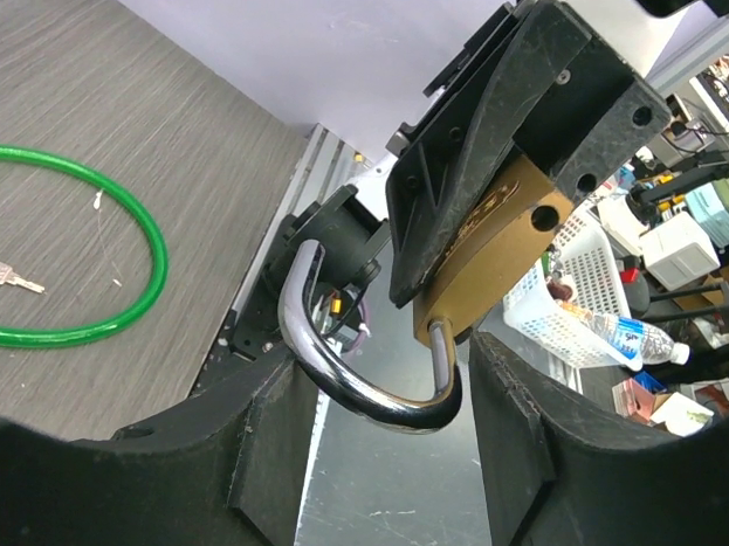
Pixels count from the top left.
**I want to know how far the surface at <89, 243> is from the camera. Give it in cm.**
Around 45.8 centimetres

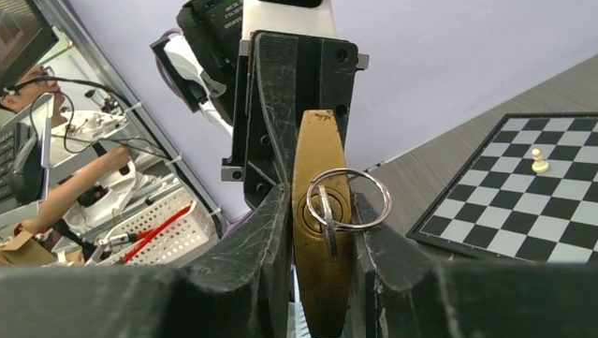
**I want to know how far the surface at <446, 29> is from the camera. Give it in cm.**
Around 77.7 centimetres

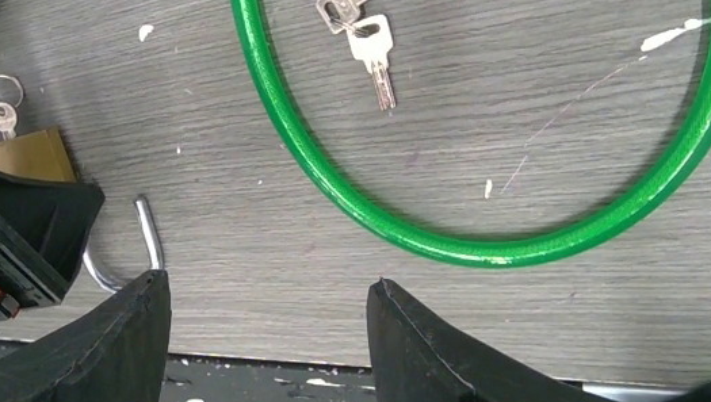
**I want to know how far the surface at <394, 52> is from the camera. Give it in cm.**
Around 25.8 centimetres

